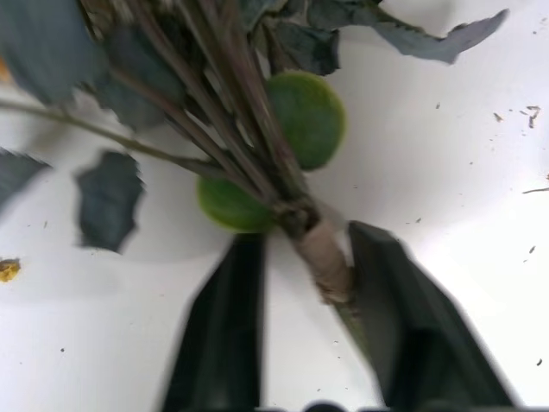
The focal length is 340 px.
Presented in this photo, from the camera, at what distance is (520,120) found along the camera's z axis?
0.373 feet

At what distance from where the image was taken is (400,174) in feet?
0.373

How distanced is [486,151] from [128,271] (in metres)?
0.129

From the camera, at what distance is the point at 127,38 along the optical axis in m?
0.080

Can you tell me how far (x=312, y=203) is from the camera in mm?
89

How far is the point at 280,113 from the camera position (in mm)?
85

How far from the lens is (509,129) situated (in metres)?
0.114

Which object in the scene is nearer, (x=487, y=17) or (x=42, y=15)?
(x=42, y=15)

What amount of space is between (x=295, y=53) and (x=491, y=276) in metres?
0.107

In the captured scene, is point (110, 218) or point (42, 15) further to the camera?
point (110, 218)

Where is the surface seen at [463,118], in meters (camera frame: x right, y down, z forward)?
(0.062, -0.029, 0.112)

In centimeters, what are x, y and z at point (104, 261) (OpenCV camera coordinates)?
(-5.8, 1.9, 11.5)

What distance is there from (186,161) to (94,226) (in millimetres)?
40

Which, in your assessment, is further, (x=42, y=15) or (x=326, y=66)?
(x=326, y=66)

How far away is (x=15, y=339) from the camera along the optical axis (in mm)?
122

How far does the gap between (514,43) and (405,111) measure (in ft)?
0.130

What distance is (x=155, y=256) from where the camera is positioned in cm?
11.5

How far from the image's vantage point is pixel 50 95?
0.077m

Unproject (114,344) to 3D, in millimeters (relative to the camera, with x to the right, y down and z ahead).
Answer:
(-59, 51, 124)

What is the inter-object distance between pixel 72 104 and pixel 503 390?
0.420 ft

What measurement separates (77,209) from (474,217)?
5.34 inches
